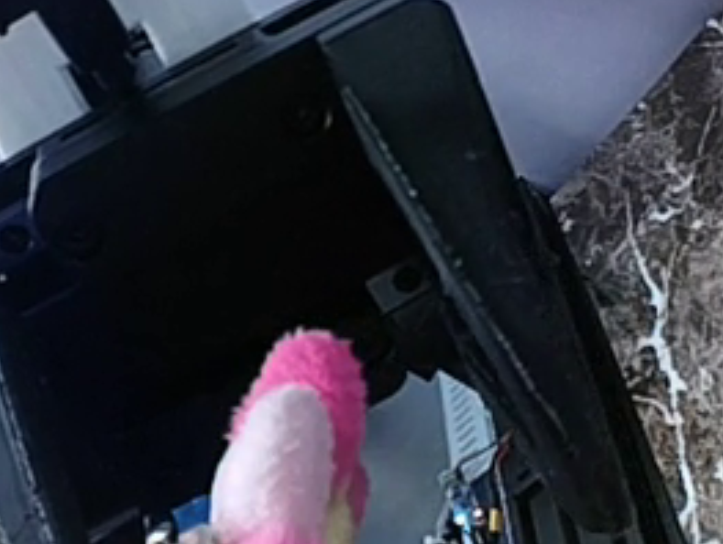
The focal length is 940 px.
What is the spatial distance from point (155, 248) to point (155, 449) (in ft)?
0.11

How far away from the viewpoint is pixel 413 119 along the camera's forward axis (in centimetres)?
12.5

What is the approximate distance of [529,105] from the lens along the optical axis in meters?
0.74

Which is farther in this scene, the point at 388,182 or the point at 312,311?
the point at 312,311

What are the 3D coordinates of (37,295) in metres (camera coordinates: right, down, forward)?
(-0.049, 0.004, 0.136)

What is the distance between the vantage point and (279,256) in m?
0.16

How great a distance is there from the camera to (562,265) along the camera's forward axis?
0.69 metres

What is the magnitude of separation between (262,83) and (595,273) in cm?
52.9

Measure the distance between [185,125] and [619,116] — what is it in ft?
2.18

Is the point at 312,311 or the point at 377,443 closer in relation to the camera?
the point at 312,311

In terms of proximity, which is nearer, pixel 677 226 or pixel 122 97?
pixel 122 97

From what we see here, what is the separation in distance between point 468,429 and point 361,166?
1.752ft

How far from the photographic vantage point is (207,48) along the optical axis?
6.20 inches

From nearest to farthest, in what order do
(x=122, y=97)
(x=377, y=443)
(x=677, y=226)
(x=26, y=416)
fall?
(x=26, y=416) < (x=122, y=97) < (x=677, y=226) < (x=377, y=443)

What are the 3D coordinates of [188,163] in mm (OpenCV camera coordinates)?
(-27, -17, 144)

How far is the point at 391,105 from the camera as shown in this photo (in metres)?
0.13

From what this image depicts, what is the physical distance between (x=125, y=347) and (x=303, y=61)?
0.06 m

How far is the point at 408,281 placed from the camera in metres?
0.17

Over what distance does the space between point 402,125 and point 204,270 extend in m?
0.05

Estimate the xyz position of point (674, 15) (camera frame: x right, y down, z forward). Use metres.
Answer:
(0.252, -0.199, 0.702)

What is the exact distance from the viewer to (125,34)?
14.7cm

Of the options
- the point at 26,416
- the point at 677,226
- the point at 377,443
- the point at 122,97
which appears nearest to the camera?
the point at 26,416

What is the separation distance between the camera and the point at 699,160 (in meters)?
0.60
